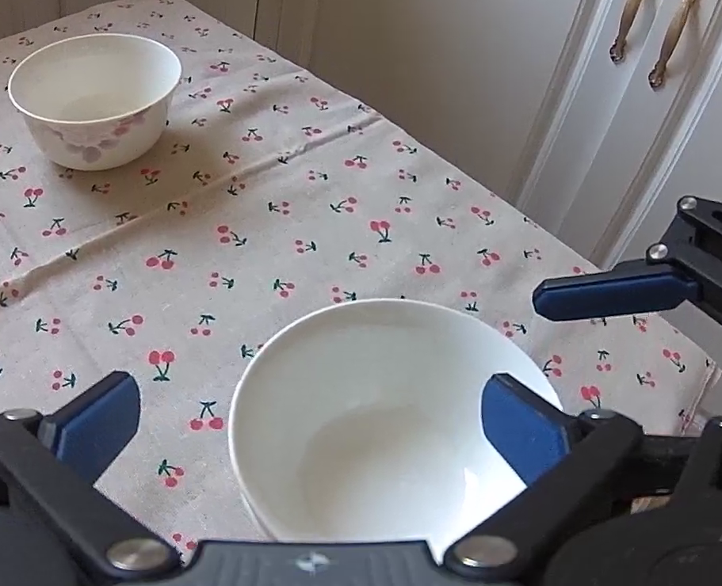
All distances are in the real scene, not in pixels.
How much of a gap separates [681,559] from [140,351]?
25.0 centimetres

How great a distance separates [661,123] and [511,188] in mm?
258

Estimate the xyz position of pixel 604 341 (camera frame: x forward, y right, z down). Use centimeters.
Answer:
(32.3, 14.1, 3.0)

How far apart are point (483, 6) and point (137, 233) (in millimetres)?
596

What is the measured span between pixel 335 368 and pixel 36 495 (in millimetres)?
130

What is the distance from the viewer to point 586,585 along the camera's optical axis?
0.054m

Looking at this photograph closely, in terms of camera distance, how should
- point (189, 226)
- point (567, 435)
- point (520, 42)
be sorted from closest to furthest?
point (567, 435)
point (189, 226)
point (520, 42)

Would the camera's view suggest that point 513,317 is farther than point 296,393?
Yes

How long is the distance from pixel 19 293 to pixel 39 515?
0.774 feet

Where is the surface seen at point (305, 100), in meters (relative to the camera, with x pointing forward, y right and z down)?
(0.430, -0.041, -0.145)

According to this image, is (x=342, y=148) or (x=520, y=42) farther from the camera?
(x=520, y=42)

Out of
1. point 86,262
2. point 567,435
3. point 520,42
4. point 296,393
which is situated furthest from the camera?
point 520,42

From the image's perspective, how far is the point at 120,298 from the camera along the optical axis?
280mm

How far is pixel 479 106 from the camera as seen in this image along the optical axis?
79.1cm

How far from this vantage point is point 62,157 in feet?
1.020

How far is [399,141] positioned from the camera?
1.362ft

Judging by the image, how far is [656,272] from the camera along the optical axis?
0.185m

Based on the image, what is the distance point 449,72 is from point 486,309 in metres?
0.571

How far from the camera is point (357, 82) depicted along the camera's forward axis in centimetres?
91.6

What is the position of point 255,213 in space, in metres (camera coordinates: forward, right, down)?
(0.339, -0.061, -0.046)

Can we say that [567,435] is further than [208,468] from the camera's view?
No

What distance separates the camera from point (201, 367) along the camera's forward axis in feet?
0.871

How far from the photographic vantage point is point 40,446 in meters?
0.085
